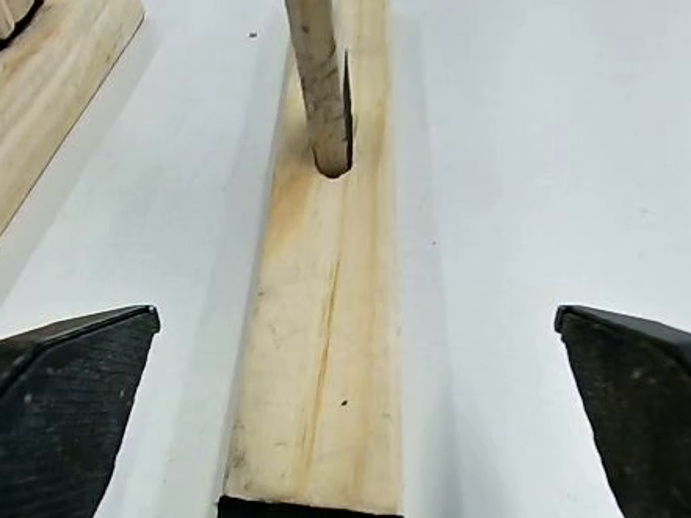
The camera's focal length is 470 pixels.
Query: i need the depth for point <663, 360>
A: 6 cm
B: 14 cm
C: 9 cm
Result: A
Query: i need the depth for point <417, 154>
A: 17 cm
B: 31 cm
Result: A
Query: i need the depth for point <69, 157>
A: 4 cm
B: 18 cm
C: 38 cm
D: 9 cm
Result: B
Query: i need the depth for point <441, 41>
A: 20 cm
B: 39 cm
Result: A
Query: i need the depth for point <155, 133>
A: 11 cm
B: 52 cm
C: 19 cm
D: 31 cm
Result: C
